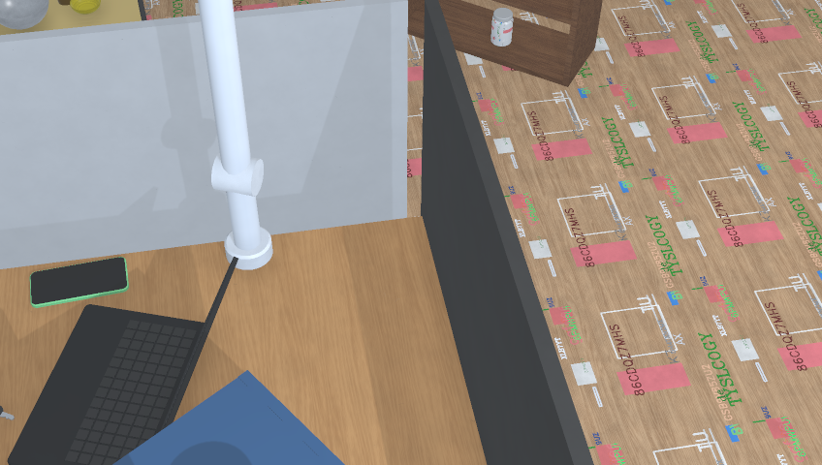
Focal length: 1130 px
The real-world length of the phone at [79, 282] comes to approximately 0.5 feet.
